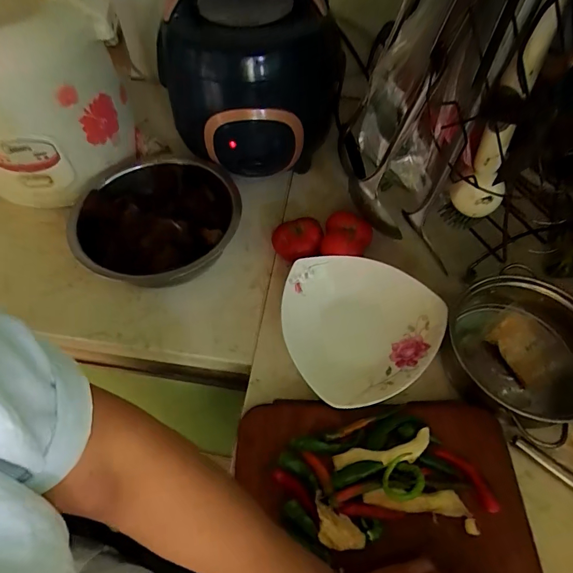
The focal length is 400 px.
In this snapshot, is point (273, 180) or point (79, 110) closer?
point (79, 110)

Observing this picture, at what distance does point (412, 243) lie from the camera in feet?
1.802

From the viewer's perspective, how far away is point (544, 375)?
469 millimetres

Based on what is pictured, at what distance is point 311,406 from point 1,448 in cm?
31.4

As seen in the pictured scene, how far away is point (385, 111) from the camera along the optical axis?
46.1 centimetres

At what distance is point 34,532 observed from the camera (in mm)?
175

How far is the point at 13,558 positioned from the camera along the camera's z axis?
0.164 m

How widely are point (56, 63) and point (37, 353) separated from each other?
1.418 ft

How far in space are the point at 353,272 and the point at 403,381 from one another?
0.151m

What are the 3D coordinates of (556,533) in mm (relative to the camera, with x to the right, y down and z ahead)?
(267, 245, 396)

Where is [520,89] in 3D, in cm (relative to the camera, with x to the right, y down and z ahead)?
(21.3, -17.9, 36.4)

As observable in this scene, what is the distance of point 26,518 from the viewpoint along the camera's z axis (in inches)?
6.71

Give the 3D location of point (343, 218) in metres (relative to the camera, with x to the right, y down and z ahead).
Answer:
(0.079, -0.093, 0.553)

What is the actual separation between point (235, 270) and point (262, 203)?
133 mm

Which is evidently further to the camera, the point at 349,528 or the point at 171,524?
the point at 349,528

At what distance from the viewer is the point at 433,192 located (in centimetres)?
46.6

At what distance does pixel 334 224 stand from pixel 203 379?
28.4cm

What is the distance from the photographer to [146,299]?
53.8 centimetres

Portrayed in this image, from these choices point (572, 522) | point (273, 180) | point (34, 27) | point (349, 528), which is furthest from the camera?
point (273, 180)

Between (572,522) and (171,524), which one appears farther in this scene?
(572,522)

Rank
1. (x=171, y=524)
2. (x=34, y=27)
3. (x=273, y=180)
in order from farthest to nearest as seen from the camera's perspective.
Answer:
1. (x=273, y=180)
2. (x=34, y=27)
3. (x=171, y=524)

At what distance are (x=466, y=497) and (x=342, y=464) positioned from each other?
0.121 meters

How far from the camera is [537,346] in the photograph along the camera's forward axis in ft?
1.594
